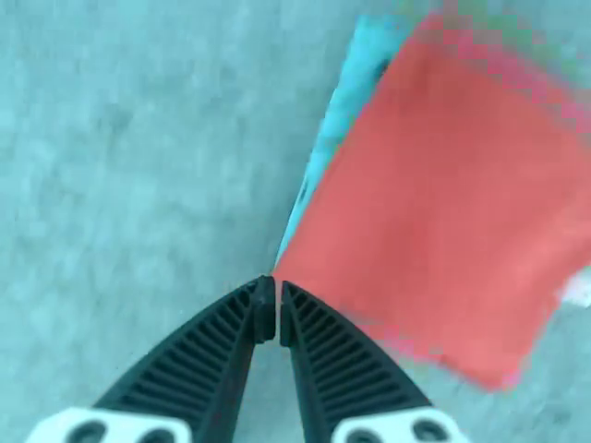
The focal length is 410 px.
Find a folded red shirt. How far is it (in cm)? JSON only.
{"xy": [442, 213], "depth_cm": 23.1}
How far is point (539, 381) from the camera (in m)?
0.292
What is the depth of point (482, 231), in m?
0.234
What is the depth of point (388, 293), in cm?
23.4
